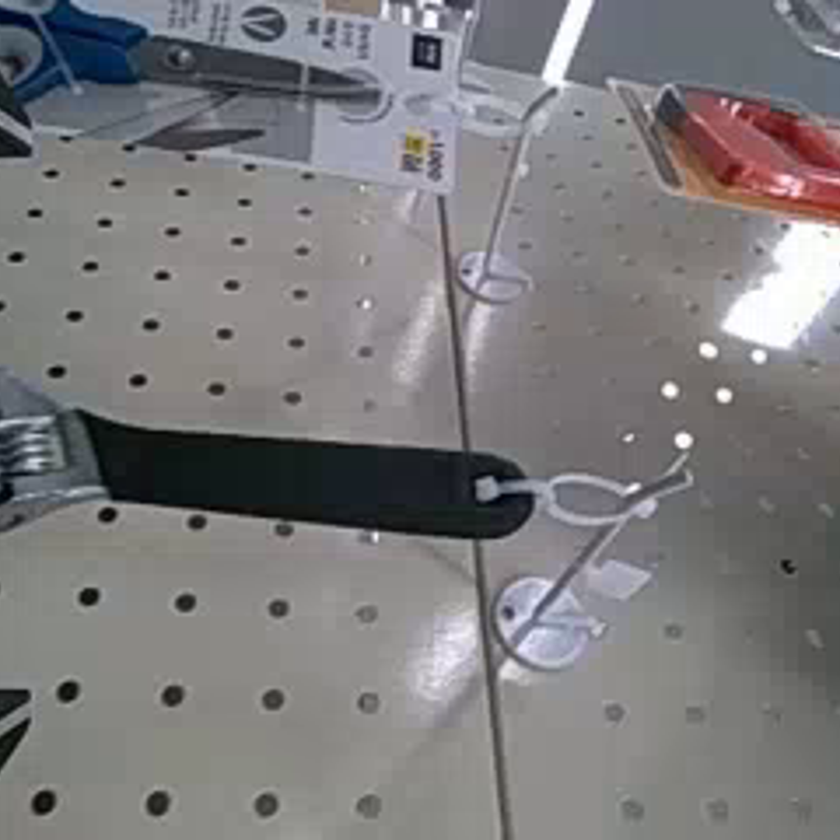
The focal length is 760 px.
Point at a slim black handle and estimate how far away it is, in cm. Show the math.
Location: (379, 488)
Edges: (98, 459), (530, 501)
Apparent size = √((530 − 98)² + (501 − 459)²) = 434 px
Actual size ≈ 9.8 cm
Distance = focal length × actual size / apparent size = 760 × 9.8 / 434 = 17.2 cm
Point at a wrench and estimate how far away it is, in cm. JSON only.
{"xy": [40, 460], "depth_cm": 15.7}
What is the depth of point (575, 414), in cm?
32.3
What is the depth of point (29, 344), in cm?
28.3
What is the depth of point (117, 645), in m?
0.23
